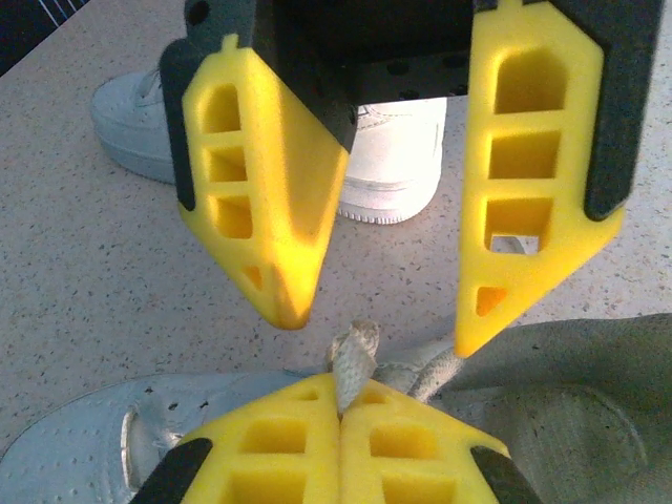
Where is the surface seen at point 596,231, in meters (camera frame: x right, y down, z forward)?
(0.043, -0.003, 0.066)

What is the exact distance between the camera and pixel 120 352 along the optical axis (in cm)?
24.7

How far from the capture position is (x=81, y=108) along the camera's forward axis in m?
0.40

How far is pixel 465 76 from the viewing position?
116 millimetres

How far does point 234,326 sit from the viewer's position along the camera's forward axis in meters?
0.25

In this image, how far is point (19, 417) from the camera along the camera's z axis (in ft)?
0.76

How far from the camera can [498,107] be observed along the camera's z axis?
0.07m

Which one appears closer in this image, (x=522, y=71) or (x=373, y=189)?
(x=522, y=71)

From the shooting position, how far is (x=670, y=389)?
12.5cm

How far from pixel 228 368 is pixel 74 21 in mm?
514

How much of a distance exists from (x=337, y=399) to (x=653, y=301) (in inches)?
9.39

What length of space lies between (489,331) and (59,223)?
340mm

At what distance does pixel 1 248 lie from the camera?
0.995ft

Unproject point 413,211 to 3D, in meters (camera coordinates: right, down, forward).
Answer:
(0.052, -0.027, 0.276)

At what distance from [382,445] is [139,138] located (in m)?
0.29

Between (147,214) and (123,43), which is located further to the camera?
(123,43)

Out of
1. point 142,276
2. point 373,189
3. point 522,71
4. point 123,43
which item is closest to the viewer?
point 522,71
